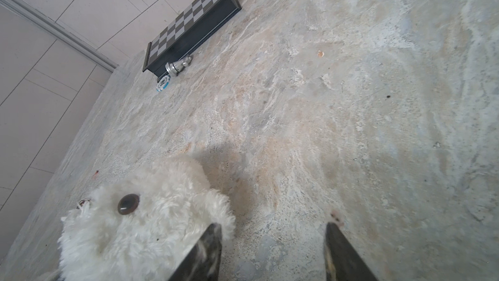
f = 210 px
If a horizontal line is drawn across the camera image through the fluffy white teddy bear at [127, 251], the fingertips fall above it.
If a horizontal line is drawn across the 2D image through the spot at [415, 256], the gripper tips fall above it.
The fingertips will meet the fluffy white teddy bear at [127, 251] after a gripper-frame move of 0.11 m left, 0.08 m down and 0.05 m forward.
